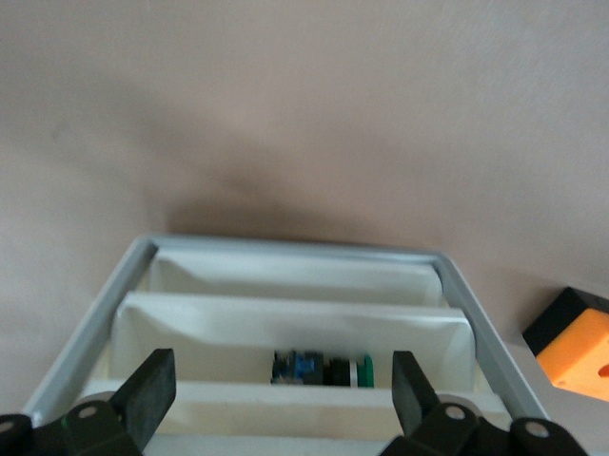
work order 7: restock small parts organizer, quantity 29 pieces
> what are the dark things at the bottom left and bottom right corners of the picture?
black gripper fingers
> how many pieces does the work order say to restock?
the work order says to restock 29 pieces.
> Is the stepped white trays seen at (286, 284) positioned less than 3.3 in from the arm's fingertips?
No
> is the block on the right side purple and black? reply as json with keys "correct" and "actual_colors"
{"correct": false, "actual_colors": ["orange", "black"]}
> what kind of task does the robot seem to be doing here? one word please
picking
